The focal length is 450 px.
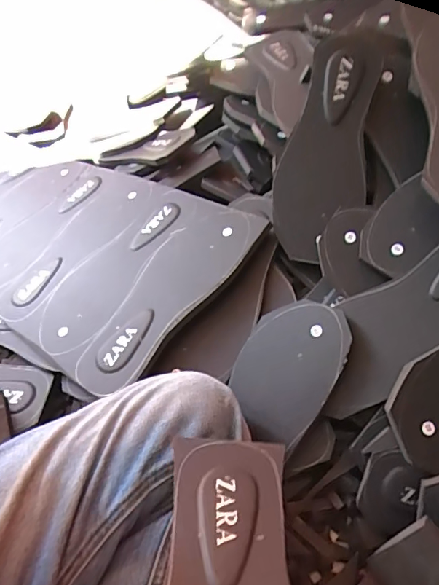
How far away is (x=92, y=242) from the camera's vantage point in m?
0.583

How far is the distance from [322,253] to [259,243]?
0.069 metres

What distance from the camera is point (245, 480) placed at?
309mm

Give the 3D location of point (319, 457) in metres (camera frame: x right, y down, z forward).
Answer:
(0.094, 0.154, 0.423)

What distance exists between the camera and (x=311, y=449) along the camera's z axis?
42.5cm

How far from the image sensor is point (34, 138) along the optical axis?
85.1cm

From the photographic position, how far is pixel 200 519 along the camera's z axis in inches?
11.30

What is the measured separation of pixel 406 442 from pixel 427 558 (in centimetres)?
8.5

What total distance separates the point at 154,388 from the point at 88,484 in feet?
0.285

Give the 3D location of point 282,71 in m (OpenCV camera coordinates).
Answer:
(0.083, -0.289, 0.591)

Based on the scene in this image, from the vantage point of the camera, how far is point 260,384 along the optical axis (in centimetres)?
44.6

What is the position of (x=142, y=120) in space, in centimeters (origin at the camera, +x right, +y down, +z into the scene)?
(-13.7, -30.4, 80.3)

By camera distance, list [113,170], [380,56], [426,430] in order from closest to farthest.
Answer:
1. [426,430]
2. [380,56]
3. [113,170]

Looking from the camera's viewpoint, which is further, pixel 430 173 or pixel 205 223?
pixel 205 223

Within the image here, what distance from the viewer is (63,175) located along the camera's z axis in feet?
2.299

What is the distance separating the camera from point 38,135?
0.849m

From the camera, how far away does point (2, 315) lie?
21.74 inches

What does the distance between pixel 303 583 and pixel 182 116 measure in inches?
24.31

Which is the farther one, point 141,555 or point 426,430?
point 426,430

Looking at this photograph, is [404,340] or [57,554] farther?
[404,340]

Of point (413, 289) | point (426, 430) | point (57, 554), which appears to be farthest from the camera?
point (413, 289)

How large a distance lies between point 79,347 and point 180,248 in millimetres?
159

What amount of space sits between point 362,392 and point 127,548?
23.7cm
